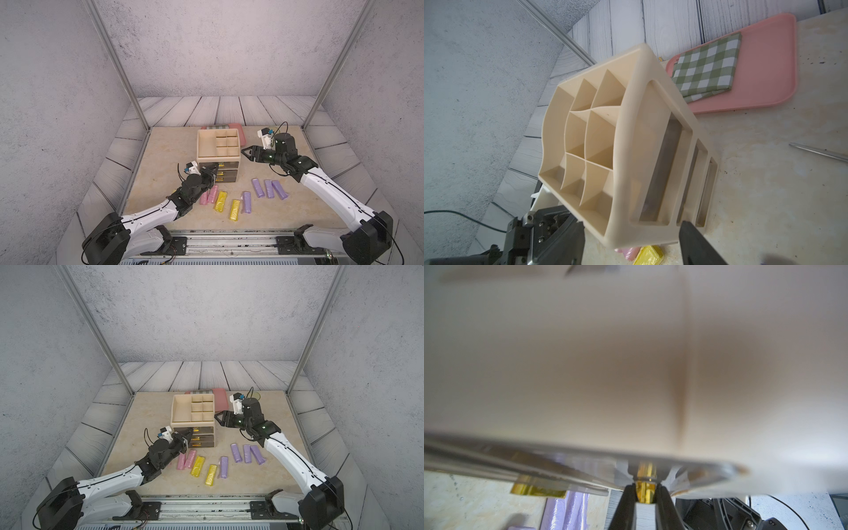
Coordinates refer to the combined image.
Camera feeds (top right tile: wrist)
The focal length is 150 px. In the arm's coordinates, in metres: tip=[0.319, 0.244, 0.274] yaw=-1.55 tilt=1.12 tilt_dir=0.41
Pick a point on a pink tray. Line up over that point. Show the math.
Pink tray: pixel (768, 68)
Where the gripper would land: (721, 229)
Offset right in the image ≈ 0.162 m
Offset up in the image ≈ 0.274 m
Image right, in the arm's axes = (cos(yaw), sin(yaw)) = (cos(-1.55), sin(-1.55)) = (0.021, -1.000)
Image up, in the arm's axes = (-sin(yaw), cos(yaw)) = (1.000, 0.021)
Move = offset right × image right + offset up × image up = 0.162 × (0.021, -1.000) + 0.274 × (1.000, 0.021) = (0.277, -0.156) m
Goal = tip + move = (0.319, 0.244) + (0.277, -0.156) = (0.596, 0.088) m
Length of the move = √(0.277² + (-0.156)²) = 0.318 m
Lined up before the move (within 0.02 m)? 0.318 ≥ 0.02, so no
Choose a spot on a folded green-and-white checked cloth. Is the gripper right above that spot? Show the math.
Folded green-and-white checked cloth: pixel (708, 66)
Where the gripper would land: (721, 229)
Offset right in the image ≈ 0.065 m (as if seen from straight overhead; perspective puts the point's pixel left of the landing spot)
Offset up in the image ≈ 0.348 m
Image right, in the arm's axes = (cos(yaw), sin(yaw)) = (cos(-1.55), sin(-1.55)) = (0.021, -1.000)
Image up, in the arm's axes = (-sin(yaw), cos(yaw)) = (1.000, 0.021)
Move = offset right × image right + offset up × image up = 0.065 × (0.021, -1.000) + 0.348 × (1.000, 0.021) = (0.349, -0.058) m
Goal = tip + move = (0.319, 0.244) + (0.349, -0.058) = (0.668, 0.186) m
Length of the move = √(0.349² + (-0.058)²) = 0.354 m
Lined up (within 0.02 m)? 0.354 ≥ 0.02, so no
